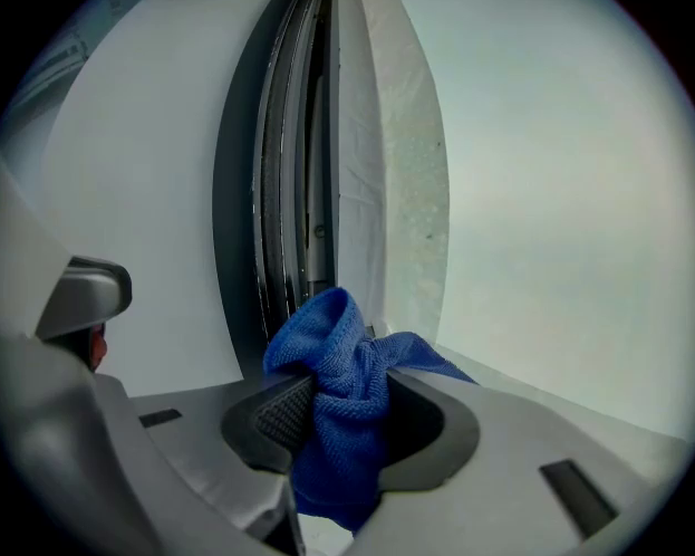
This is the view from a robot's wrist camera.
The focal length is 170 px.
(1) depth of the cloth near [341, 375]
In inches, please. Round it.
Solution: 3 inches
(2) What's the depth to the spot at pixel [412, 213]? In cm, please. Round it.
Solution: 12 centimeters
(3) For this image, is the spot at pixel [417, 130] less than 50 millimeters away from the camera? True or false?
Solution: False
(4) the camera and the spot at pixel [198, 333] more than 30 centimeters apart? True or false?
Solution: False
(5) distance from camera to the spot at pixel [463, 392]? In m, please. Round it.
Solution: 0.06 meters
